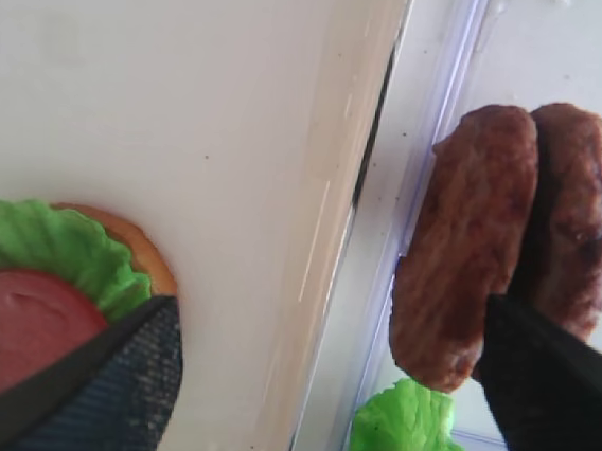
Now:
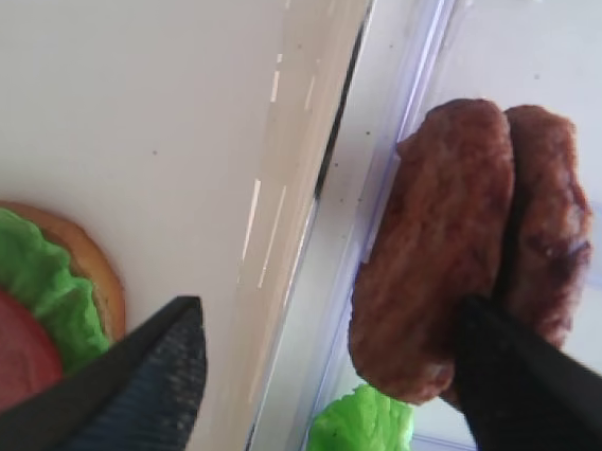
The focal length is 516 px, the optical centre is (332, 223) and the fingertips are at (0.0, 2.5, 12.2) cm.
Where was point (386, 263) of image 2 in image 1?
[423, 259]
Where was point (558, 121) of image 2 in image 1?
[586, 117]
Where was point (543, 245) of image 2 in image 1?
[573, 230]
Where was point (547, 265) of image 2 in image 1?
[577, 249]
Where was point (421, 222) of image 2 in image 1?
[451, 221]
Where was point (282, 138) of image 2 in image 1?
[323, 141]
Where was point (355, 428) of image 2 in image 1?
[396, 421]
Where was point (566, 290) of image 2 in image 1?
[596, 272]
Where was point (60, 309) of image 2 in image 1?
[121, 302]
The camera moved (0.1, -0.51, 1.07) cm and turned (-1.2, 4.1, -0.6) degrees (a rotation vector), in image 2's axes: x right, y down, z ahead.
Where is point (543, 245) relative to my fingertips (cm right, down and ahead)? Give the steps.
In image 1: (573, 230)
Lens distortion: small
With the camera's turn undone = (573, 230) rotated by (1.2, -4.1, 0.6) degrees = (529, 221)
Shift in y = 221 - 245 = -24 px
Pixels from centre = 221 - 223 = -2 px
Depth = (focal length · move down - pixels from centre · move ahead) / shift = (516 · (-0.51) - (-2) · 1.07) / (-24) = (-263.16 - (-2.14)) / (-24) = -261.02 / (-24) = 10.9 cm
Right of the camera = (x - centre x) · depth / focal length = (543 - 332) · 10.9 / 516 = 4.5 cm
Down from the camera = (y - centre y) · depth / focal length = (245 - 223) · 10.9 / 516 = 0.5 cm
From the fingertips = (right, down, depth) - fingertips = (4.5, 0.5, 10.9) - (0.0, 2.5, 12.2) = (4.5, -2.0, -1.3) cm
If I closed now, would that point be between the fingertips? no
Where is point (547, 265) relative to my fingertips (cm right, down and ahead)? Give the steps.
In image 1: (577, 249)
Lens distortion: small
With the camera's turn undone = (577, 249) rotated by (1.2, -4.1, 0.6) degrees = (533, 240)
Shift in y = 240 - 265 = -25 px
Pixels from centre = 240 - 223 = 17 px
Depth = (focal length · move down - pixels from centre · move ahead) / shift = (516 · (-0.51) - 17 · 1.07) / (-25) = (-263.16 - 18.19) / (-25) = -281.35 / (-25) = 11.3 cm
Right of the camera = (x - centre x) · depth / focal length = (547 - 332) · 11.3 / 516 = 4.7 cm
Down from the camera = (y - centre y) · depth / focal length = (265 - 223) · 11.3 / 516 = 0.9 cm
From the fingertips = (right, down, depth) - fingertips = (4.7, 0.9, 11.3) - (0.0, 2.5, 12.2) = (4.7, -1.6, -0.9) cm
If I closed now, would that point be between the fingertips? no
